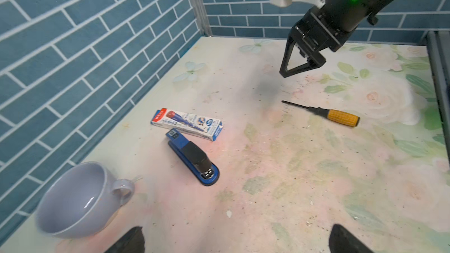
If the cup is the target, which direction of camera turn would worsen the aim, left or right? Right
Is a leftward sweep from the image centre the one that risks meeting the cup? Yes
